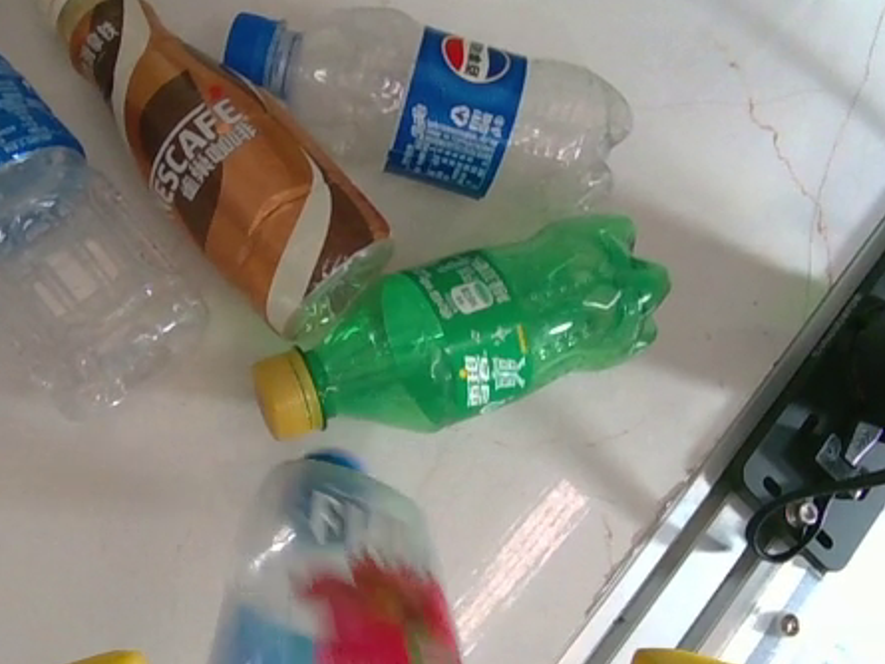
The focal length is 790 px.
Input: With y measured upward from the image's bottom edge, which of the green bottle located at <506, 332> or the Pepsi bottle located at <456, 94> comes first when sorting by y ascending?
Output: the green bottle
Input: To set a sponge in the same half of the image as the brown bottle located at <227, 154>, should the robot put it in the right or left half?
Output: left
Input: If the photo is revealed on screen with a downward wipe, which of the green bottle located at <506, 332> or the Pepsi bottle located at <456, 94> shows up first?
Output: the Pepsi bottle
